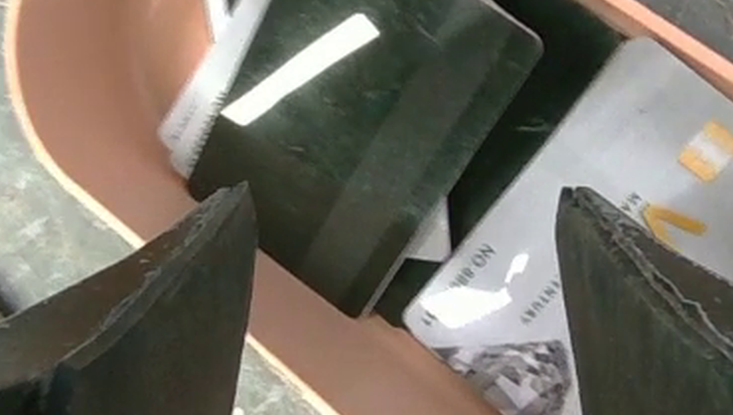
In this image, the depth of the surface at x=624, y=271 is roughly 10.2 cm.
The estimated distance from the surface at x=291, y=64 to the surface at x=195, y=68 is 4.5 cm.
In camera coordinates, the surface at x=195, y=68 has a depth of 22.0 cm.
In this image, the depth of the surface at x=70, y=370 is roughly 7.6 cm.
